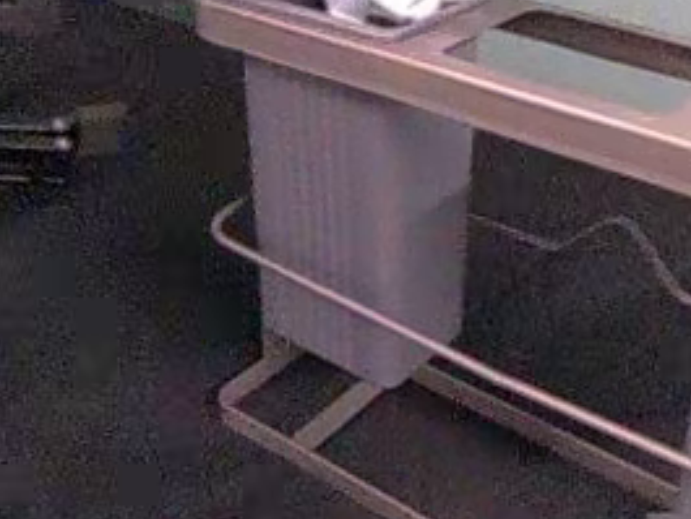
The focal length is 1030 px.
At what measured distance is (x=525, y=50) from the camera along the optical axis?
0.897 m

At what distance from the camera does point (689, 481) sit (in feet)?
0.873

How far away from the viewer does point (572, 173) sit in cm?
54.7

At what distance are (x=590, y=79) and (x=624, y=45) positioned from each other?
615 mm

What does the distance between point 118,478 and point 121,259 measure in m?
0.130

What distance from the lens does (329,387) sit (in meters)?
0.394

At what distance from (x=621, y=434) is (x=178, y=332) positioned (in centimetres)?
21.2

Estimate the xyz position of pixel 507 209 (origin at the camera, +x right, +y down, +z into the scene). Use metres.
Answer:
(0.082, -0.026, 0.518)

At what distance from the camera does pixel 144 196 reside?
0.510 meters

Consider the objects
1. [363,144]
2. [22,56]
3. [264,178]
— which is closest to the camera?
[363,144]

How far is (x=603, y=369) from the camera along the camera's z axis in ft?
1.336

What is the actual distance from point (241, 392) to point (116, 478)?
0.055m

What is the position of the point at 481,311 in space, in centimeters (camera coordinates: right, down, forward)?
(5.8, 2.2, 44.3)

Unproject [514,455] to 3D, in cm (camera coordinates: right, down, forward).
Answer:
(6.0, 6.9, 36.9)

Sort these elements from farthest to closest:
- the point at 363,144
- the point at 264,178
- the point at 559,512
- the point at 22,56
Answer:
the point at 22,56 > the point at 559,512 > the point at 264,178 > the point at 363,144

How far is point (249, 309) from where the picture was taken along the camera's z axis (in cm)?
43.5

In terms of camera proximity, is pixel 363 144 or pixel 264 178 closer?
pixel 363 144

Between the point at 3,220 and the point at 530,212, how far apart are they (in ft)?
0.843

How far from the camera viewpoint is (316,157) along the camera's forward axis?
0.303m

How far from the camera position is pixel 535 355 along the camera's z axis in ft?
1.359

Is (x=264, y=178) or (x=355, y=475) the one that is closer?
(x=264, y=178)

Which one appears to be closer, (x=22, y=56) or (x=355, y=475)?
(x=355, y=475)

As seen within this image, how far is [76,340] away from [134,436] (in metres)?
0.063
